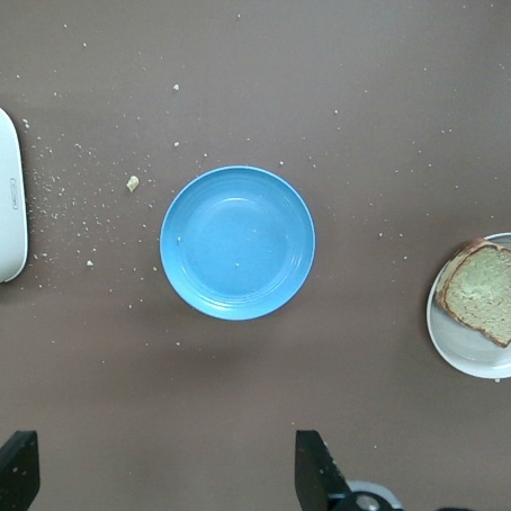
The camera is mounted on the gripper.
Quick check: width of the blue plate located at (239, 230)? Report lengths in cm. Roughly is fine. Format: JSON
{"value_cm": 20}

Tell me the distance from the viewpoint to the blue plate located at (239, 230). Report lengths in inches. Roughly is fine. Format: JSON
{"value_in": 22}

